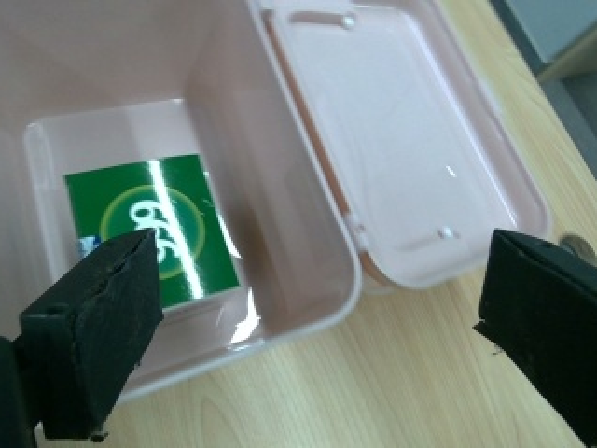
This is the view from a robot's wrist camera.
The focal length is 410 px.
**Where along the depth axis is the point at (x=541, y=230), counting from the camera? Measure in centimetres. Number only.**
27.0

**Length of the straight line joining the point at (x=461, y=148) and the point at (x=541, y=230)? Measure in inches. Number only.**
3.0

